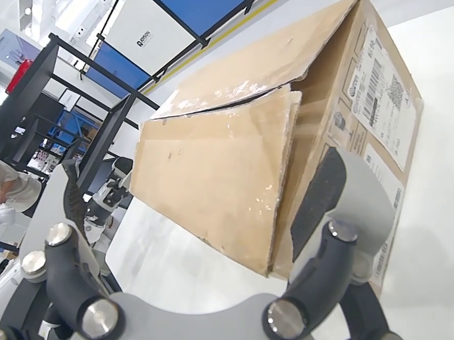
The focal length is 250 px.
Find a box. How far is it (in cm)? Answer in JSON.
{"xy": [227, 158], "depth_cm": 21.5}
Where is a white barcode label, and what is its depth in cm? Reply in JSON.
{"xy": [383, 105], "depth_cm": 22.3}
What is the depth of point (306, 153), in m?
0.173
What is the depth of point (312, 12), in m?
1.663
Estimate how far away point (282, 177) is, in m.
0.159
